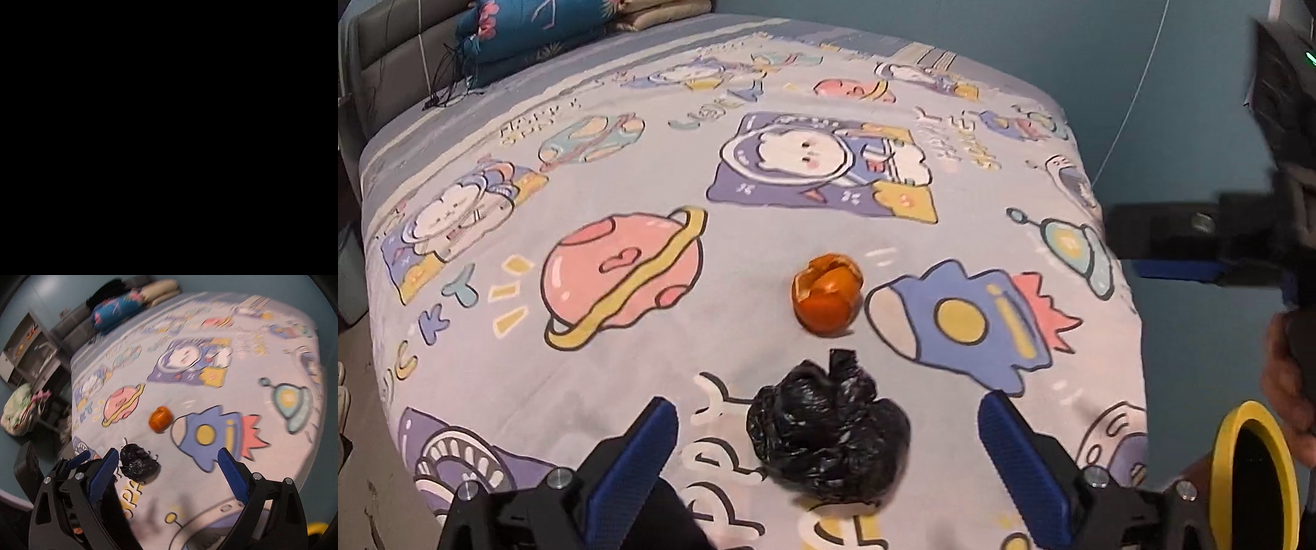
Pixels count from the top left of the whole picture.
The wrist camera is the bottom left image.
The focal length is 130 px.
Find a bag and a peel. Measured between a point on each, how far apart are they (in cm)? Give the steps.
Bag: at (137, 463), depth: about 22.9 cm
Peel: at (160, 419), depth: about 28.8 cm
Offset across the image: about 9.2 cm
Depth offset = 28.8 - 22.9 = 5.9 cm
Total distance = sqrt(offset across the image^2 + depth offset^2) = sqrt(9.2^2 + 5.9^2) = 10.9 cm
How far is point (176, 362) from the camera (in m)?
0.416
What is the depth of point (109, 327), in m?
1.108
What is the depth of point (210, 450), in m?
0.238
